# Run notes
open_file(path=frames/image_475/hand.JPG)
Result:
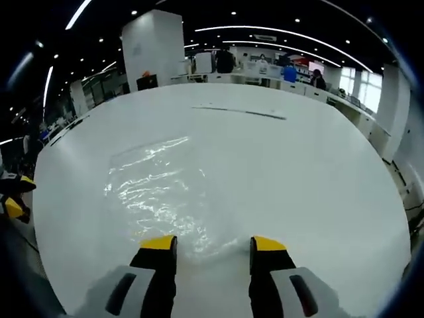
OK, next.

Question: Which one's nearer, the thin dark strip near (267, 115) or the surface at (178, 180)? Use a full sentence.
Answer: Looking at the thin dark strip near (267, 115) and the surface at (178, 180), what sits nearer the lens is the surface at (178, 180).

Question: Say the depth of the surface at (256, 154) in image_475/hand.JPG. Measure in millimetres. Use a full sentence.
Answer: Measured from the camera, the surface at (256, 154) in image_475/hand.JPG is 224mm away.

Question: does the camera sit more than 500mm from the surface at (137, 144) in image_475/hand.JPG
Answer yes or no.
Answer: No

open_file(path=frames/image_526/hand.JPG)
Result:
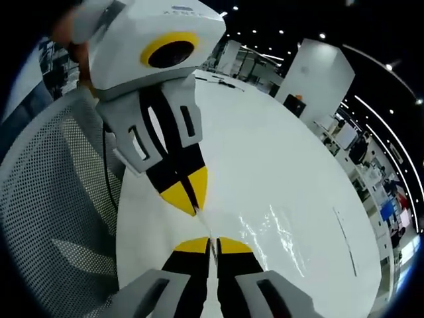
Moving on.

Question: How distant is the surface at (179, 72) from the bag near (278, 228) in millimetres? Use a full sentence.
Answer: The real-world distance between the bag near (278, 228) and the surface at (179, 72) is approximately 286mm.

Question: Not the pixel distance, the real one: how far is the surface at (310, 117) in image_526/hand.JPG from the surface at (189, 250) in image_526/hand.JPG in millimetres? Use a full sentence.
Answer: The actual distance between the surface at (310, 117) in image_526/hand.JPG and the surface at (189, 250) in image_526/hand.JPG is close to 2504mm.

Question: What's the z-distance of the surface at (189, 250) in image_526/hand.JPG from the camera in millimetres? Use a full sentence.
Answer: The z-distance from the camera to the surface at (189, 250) in image_526/hand.JPG is 81mm.

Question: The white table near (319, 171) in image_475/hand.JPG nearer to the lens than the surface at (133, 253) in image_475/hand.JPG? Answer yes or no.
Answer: No

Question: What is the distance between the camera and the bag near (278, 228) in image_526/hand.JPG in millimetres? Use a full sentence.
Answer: The z-distance from the camera to the bag near (278, 228) in image_526/hand.JPG is 234mm.

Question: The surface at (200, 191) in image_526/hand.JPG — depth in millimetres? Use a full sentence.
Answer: In camera coordinates, the surface at (200, 191) in image_526/hand.JPG has a depth of 141mm.

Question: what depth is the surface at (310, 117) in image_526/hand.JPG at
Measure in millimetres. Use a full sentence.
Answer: The surface at (310, 117) in image_526/hand.JPG sits 1772mm from the camera.

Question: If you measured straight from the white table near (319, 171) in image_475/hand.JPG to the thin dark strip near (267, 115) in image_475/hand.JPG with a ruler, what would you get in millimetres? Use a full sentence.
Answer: Between the white table near (319, 171) in image_475/hand.JPG and the thin dark strip near (267, 115) in image_475/hand.JPG, the distance is 245mm.

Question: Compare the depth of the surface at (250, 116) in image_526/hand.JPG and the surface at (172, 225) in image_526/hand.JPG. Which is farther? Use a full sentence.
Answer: Comparing the surface at (172, 225) in image_526/hand.JPG and the surface at (250, 116) in image_526/hand.JPG, the more distant object is the surface at (250, 116) in image_526/hand.JPG.

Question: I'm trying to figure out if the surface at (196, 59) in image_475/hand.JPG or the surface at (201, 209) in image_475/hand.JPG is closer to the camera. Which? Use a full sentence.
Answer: Of the two, the surface at (196, 59) in image_475/hand.JPG and the surface at (201, 209) in image_475/hand.JPG, the one nearest the camera is the surface at (201, 209) in image_475/hand.JPG.

